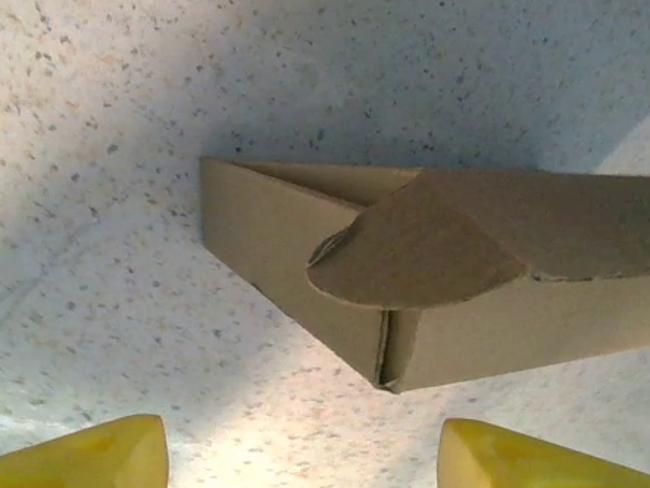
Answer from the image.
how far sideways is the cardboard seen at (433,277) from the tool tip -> right: 2.4 cm
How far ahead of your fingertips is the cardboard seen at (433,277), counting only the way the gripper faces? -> 2.4 cm
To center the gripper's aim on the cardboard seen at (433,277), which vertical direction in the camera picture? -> up
